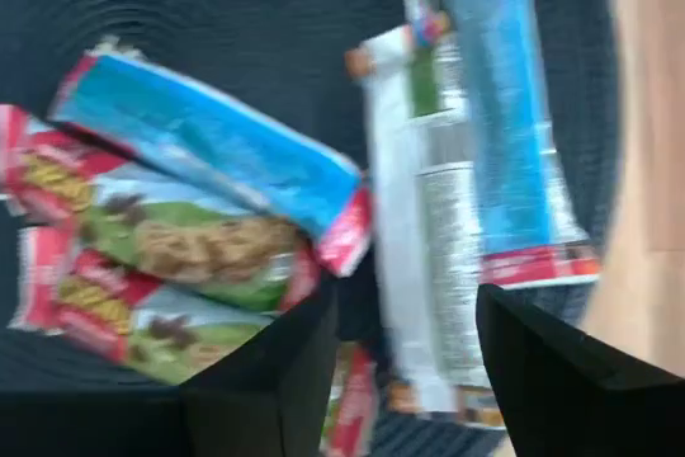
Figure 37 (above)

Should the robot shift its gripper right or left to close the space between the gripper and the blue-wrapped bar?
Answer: left
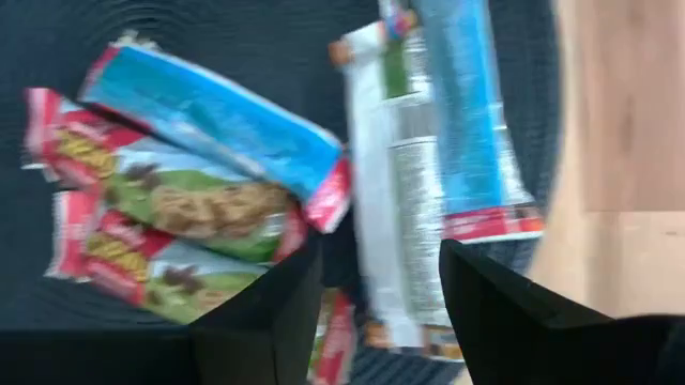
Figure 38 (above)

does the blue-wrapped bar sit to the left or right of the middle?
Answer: left
